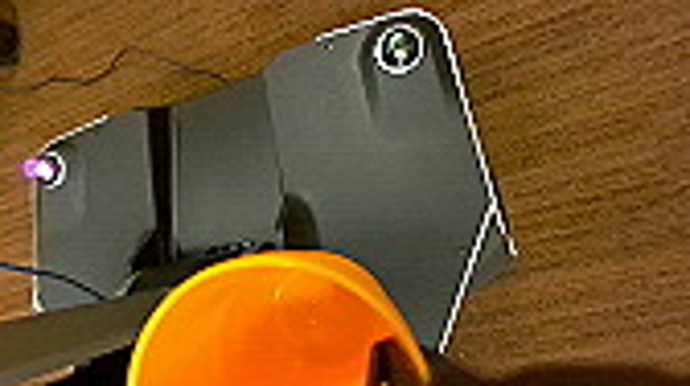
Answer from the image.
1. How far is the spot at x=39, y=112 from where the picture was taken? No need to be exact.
About 0.86 m.
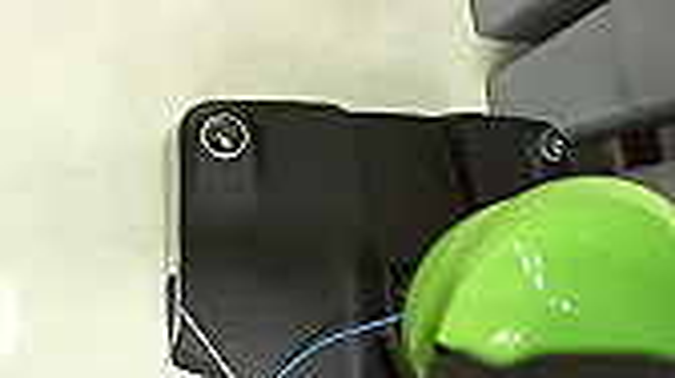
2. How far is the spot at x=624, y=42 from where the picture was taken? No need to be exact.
About 0.70 m.
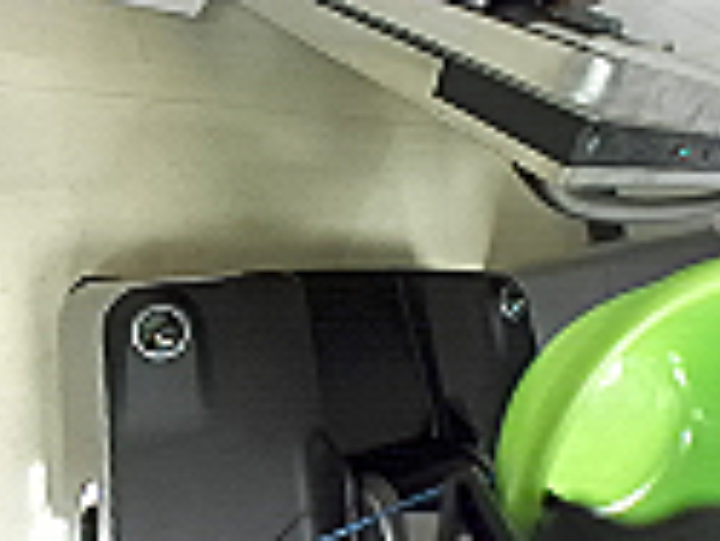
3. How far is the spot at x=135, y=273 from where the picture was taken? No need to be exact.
About 0.83 m.
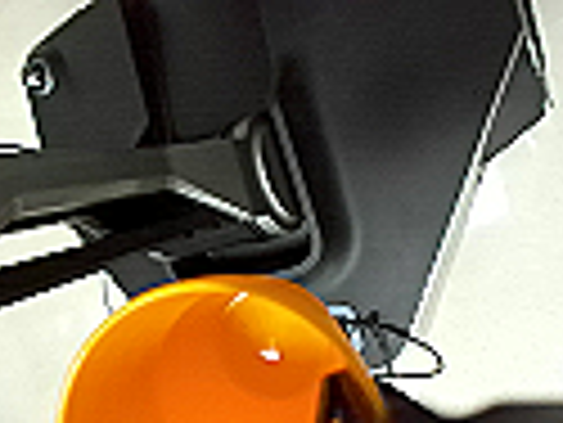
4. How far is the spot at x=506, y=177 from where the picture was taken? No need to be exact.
About 0.63 m.
